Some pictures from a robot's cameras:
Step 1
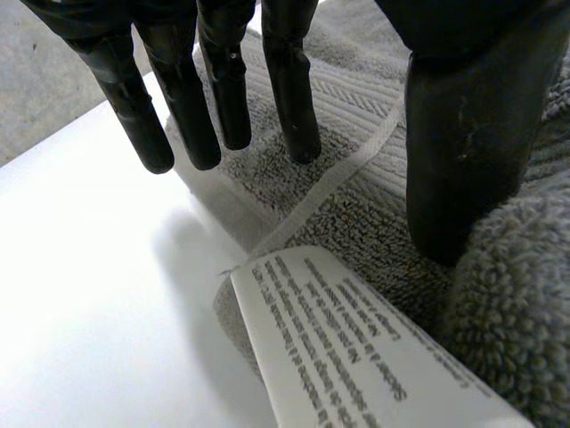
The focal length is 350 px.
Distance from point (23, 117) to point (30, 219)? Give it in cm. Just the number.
21.3
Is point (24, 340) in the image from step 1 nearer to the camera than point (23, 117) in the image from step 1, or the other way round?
point (24, 340) in the image from step 1
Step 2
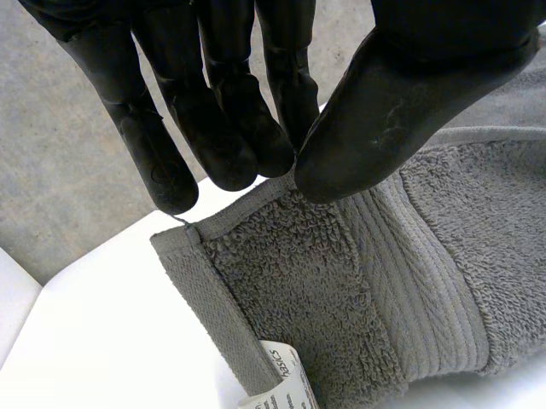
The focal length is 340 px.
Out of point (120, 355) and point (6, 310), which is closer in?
point (120, 355)
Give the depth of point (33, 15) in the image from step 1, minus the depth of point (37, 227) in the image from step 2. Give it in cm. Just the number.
-16.4
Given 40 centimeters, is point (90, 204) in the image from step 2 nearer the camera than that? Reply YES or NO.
NO
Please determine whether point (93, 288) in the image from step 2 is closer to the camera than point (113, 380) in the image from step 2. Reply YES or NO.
NO
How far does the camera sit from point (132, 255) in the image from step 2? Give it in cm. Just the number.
56.1
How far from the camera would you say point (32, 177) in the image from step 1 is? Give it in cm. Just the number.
42.8
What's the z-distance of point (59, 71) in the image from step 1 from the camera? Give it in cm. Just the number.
48.8
